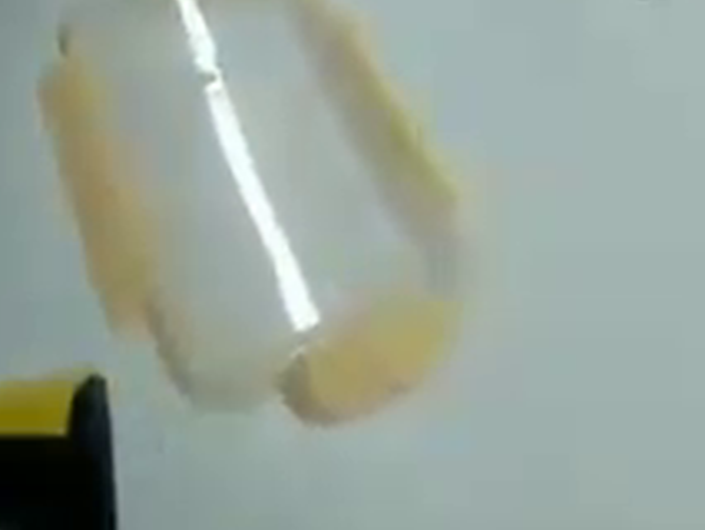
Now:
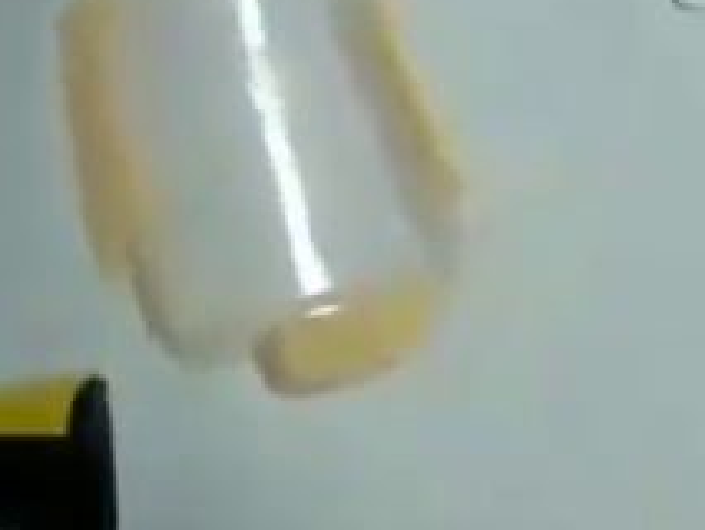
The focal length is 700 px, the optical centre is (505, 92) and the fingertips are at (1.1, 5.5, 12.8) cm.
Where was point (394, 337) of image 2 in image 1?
[409, 359]
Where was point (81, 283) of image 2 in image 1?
[94, 336]
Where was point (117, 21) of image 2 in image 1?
[96, 79]
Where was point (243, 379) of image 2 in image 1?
[271, 414]
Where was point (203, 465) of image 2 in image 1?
[241, 505]
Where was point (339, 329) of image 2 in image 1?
[357, 356]
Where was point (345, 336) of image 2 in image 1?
[364, 362]
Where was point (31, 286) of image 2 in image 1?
[41, 338]
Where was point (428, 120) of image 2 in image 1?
[417, 144]
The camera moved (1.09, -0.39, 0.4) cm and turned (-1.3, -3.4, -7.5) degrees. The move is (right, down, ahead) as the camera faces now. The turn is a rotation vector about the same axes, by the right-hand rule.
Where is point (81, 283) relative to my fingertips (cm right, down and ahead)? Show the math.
Match in image 1: (94, 336)
Lens distortion: noticeable, but triangulation still works here
With the camera's turn undone = (94, 336) rotated by (1.3, 3.4, 7.5) degrees = (125, 260)
Disparity in x = 125 - 81 = 44 px
Pixels from centre = 125 - 505 = -380 px
Depth = (focal length * move right - pixels from centre * move ahead) / disparity = (700 * 1.09 - (-380) * 0.4) / 44 = (763 - (-152)) / 44 = 915 / 44 = 20.8 cm
Right of the camera ~ -15.0 cm
Down from the camera ~ 6.8 cm
Offset = (right, down, depth) - fingertips = (-15.0, 6.8, 20.8) - (1.1, 5.5, 12.8) = (-16.1, 1.3, 8.0) cm
Between the fingers? no
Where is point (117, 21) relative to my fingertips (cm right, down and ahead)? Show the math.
Match in image 1: (96, 79)
Lens distortion: too large to triangulate
Estimated depth ~ 27.8 cm
Right of the camera ~ -17.4 cm
Down from the camera ~ -3.2 cm
Offset = (right, down, depth) - fingertips = (-17.4, -3.2, 27.8) - (1.1, 5.5, 12.8) = (-18.5, -8.7, 15.0) cm
Between the fingers? no
